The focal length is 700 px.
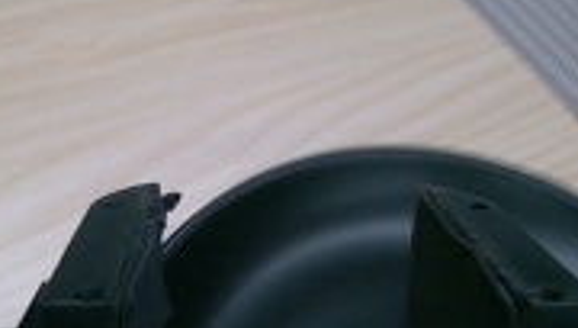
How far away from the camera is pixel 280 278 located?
0.692 feet

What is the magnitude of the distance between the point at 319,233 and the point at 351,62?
0.380 feet

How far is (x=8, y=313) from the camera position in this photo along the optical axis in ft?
0.664

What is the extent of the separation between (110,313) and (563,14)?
1.178ft

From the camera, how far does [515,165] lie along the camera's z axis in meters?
0.301

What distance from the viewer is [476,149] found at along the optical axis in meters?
0.300

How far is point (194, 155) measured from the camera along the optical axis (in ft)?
0.848

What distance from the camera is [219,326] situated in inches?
7.68

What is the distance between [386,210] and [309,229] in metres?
0.029

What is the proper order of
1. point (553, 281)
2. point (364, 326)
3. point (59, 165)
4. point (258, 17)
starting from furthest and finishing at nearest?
point (258, 17), point (59, 165), point (364, 326), point (553, 281)

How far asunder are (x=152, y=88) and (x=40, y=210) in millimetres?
72

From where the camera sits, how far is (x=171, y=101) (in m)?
0.273

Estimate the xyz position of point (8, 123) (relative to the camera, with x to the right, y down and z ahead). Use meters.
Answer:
(-0.102, -0.014, 0.246)

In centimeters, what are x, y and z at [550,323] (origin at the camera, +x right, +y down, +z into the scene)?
(2.7, 1.7, 7.3)

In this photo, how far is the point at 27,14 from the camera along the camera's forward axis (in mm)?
282

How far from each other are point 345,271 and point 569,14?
0.235 m

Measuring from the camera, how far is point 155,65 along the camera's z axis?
0.926 ft

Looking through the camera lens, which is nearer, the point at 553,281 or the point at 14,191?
the point at 553,281

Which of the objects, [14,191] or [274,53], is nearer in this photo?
[14,191]

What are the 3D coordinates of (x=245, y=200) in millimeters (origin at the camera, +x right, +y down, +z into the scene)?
(-13, 11, 209)

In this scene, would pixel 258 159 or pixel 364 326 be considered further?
pixel 258 159

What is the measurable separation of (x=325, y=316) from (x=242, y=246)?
0.110ft

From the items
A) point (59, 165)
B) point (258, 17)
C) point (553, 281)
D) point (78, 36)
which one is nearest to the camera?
point (553, 281)
